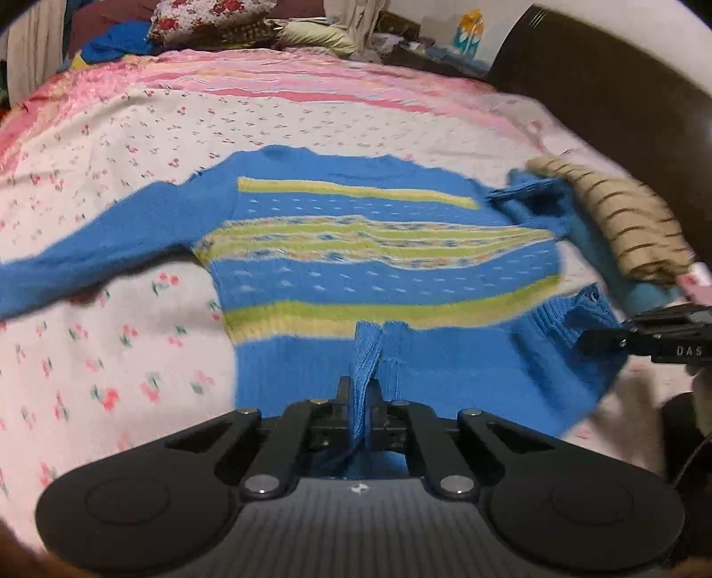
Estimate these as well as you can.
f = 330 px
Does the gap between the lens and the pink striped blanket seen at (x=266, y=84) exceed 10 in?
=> Yes
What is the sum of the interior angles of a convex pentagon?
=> The interior angles of a convex pentagon sum to 540 degrees.
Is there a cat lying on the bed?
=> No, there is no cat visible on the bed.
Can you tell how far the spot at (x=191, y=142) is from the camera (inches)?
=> 12.7 in, roughly.
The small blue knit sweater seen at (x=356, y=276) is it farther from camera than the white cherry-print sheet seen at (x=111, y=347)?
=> Yes
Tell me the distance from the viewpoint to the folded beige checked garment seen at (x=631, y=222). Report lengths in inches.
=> 12.6 in, roughly.
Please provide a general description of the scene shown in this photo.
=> A blue knitted sweater with yellow-green stripes is spread out on a bed covered with white fabric bearing a small red print. Folded cloth items lie to the right, and further textiles are piled at the far end of the bed. A black gripper occupies the foreground, and part of another black device is visible at the right edge.
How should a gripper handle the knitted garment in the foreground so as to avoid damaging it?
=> It should grasp a gathered portion of the fabric gently and lift it slowly, so that the knit is neither stretched nor snagged.
